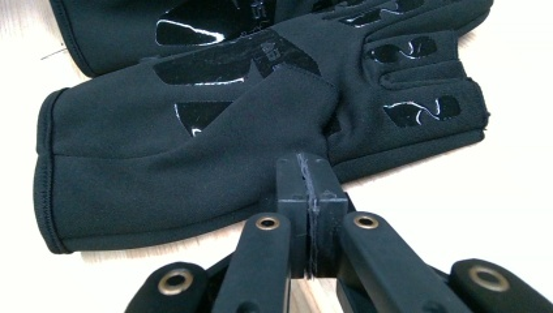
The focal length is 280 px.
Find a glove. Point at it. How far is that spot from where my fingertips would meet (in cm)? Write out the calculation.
Where the fingertips would meet: pixel (298, 172), depth ~ 11.2 cm
Glove: pixel (166, 136), depth ~ 11.9 cm
Forward = object depth - fingertip depth = 11.9 - 11.2 = 0.7 cm
Right of the fingertips ~ -5.5 cm
Down from the fingertips ~ -1.5 cm
Distance = sqrt(forward**2 + right**2 + down**2) = sqrt(0.7**2 + (-5.5)**2 + (-1.5)**2) = 5.7 cm
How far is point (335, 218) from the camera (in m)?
0.073
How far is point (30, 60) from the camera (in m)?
0.176
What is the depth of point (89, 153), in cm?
11.2
